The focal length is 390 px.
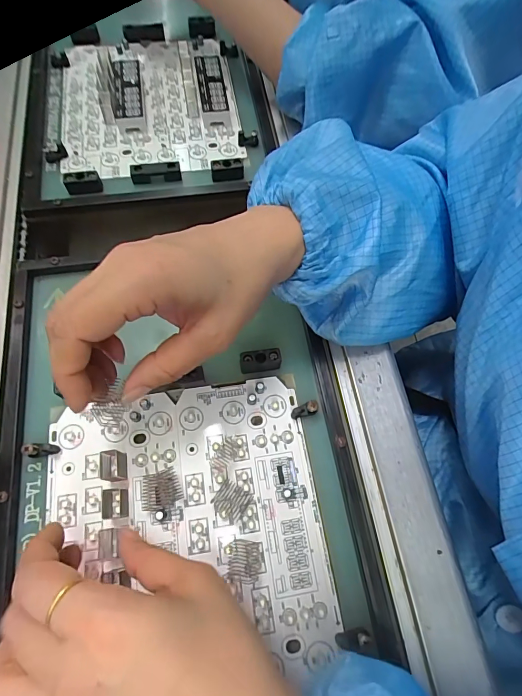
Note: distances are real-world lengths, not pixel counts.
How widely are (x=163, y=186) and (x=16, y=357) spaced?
0.630 feet

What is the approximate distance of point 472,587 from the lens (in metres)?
0.300

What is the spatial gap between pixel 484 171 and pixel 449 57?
0.140 meters

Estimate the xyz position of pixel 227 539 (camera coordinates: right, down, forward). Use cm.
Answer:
(-2.2, 12.4, 25.3)

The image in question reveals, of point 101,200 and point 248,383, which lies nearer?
point 248,383

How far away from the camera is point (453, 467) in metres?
0.327

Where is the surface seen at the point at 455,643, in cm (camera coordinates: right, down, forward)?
(11.5, 17.4, 23.0)

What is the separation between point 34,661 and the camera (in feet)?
0.528

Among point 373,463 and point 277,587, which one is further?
point 373,463

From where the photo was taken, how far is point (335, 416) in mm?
284

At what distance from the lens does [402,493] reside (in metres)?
0.259

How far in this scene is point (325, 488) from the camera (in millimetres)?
266

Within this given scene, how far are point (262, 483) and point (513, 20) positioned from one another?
39.9cm

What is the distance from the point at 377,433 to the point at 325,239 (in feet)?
0.456

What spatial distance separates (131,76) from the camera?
411 millimetres

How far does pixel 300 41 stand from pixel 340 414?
12.12 inches

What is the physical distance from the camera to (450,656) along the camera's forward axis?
22.6 centimetres

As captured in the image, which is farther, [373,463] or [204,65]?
[204,65]

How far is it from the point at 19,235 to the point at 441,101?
0.382 meters

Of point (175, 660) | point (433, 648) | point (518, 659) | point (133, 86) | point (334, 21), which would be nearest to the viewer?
point (175, 660)

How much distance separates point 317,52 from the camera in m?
0.328

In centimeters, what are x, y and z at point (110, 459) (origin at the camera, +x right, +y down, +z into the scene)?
(-10.3, 7.7, 26.8)

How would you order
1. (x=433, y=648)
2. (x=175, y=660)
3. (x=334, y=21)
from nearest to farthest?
(x=175, y=660) < (x=433, y=648) < (x=334, y=21)
